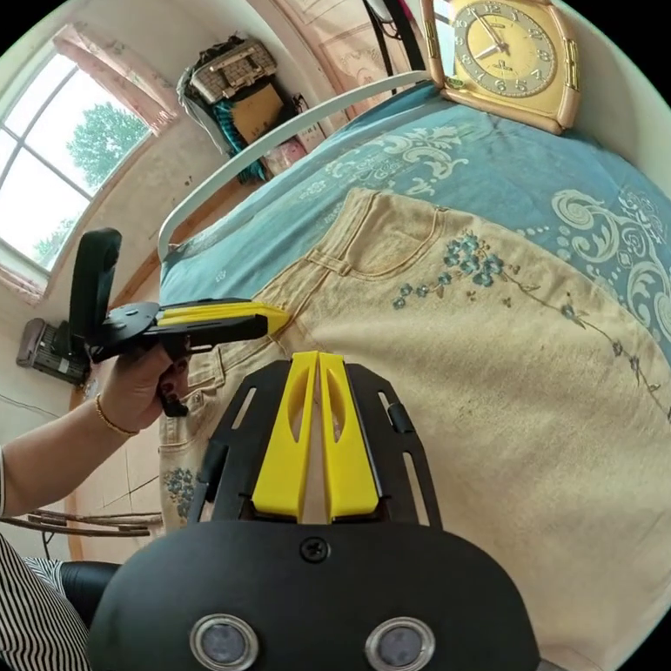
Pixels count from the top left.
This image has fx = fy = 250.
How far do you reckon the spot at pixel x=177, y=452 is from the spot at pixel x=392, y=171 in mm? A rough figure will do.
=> A straight line from the spot at pixel x=177, y=452 to the spot at pixel x=392, y=171 would be 508mm long.
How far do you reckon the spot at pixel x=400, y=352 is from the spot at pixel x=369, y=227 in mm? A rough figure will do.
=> A straight line from the spot at pixel x=400, y=352 to the spot at pixel x=369, y=227 would be 158mm long.
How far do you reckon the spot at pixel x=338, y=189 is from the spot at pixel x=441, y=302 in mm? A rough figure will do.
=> A straight line from the spot at pixel x=338, y=189 to the spot at pixel x=441, y=302 would be 286mm long.
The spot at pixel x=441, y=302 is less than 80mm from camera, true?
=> nope
